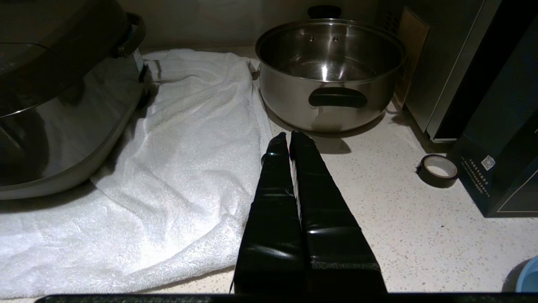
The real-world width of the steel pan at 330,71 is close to 213 mm.
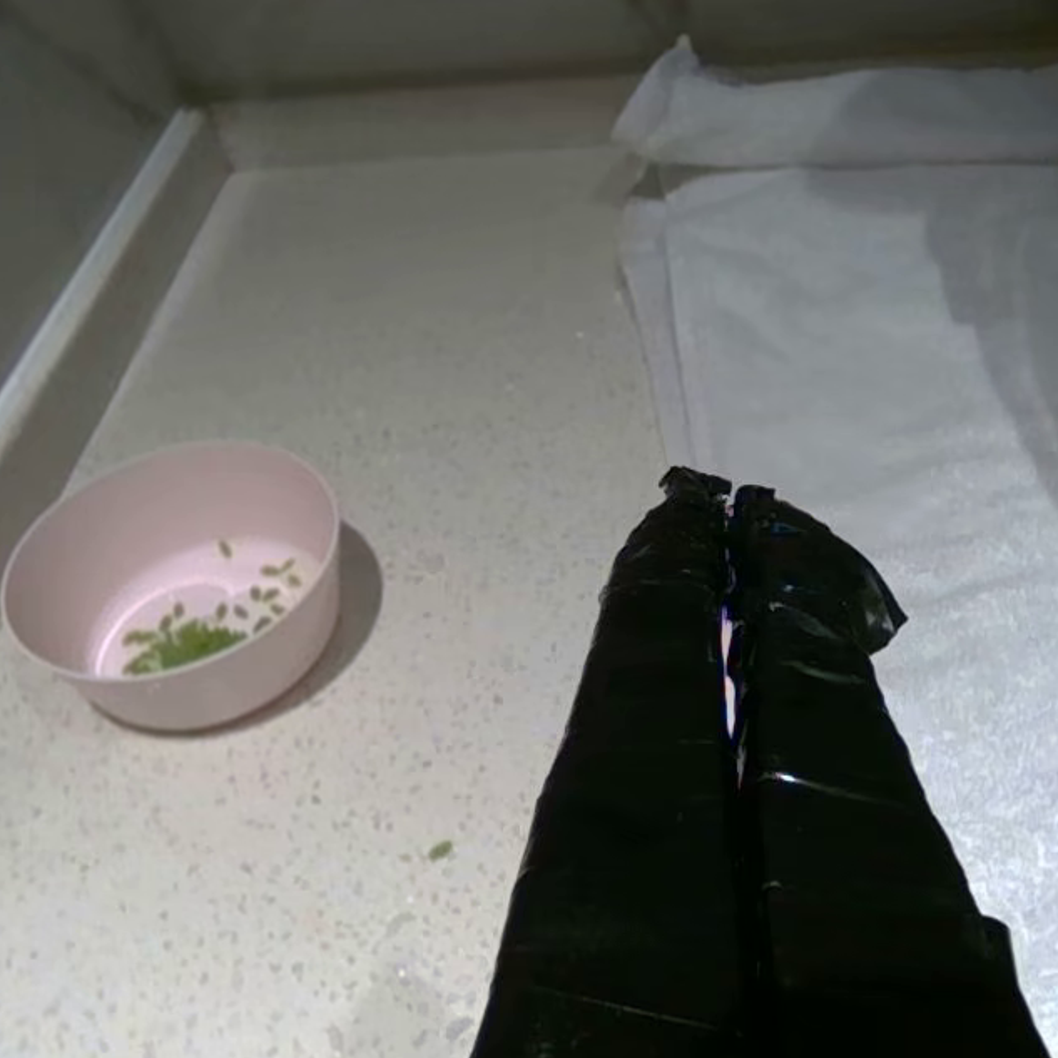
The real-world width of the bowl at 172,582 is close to 116 mm.
